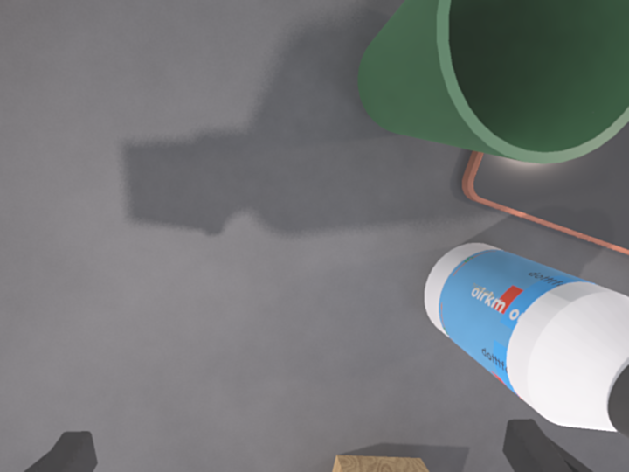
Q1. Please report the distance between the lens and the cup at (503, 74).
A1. 16.2 centimeters

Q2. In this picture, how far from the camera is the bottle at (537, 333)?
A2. 14.2 centimeters

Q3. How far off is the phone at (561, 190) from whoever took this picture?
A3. 21.1 centimeters

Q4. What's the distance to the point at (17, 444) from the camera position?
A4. 18.6 centimeters

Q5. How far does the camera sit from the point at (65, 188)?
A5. 16.9 centimeters

